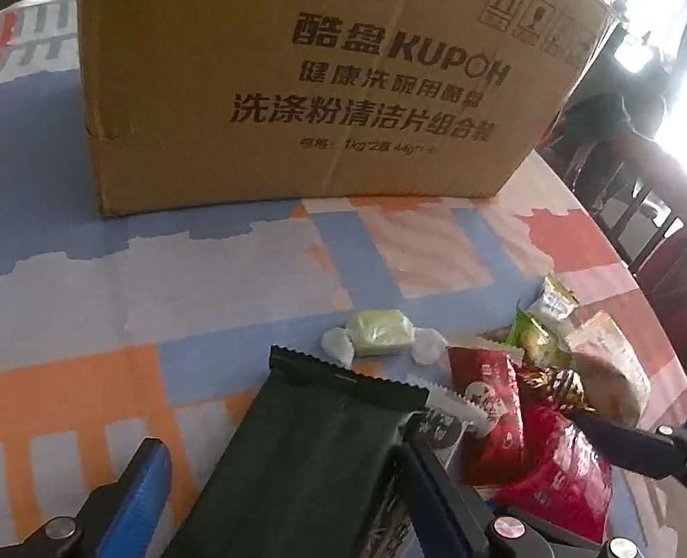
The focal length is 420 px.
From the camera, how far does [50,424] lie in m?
0.101

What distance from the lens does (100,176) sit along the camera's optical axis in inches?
5.35

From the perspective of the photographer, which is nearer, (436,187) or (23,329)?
(23,329)

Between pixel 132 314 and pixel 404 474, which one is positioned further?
pixel 132 314

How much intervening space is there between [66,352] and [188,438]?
5.2cm

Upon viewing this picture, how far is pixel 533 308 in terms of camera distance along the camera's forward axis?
19.6 cm

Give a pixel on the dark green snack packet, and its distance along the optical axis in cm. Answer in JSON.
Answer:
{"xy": [294, 503], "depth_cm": 9.9}

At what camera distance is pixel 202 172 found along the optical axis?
0.158 m

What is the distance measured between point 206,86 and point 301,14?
0.131 feet

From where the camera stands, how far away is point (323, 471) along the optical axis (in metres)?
0.105

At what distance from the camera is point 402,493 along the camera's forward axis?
0.104m

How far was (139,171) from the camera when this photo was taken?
14.3 centimetres

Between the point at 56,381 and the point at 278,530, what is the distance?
3.35 inches

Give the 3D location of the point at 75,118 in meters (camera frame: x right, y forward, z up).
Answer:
(-0.147, 0.193, 0.098)

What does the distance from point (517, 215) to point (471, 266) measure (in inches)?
3.19

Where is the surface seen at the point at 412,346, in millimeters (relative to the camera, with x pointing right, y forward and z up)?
(27, 158, -25)

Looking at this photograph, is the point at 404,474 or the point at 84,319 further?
the point at 84,319

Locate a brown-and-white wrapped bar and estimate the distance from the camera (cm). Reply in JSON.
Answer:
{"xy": [385, 550], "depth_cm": 9.5}

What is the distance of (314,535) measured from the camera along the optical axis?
0.093m
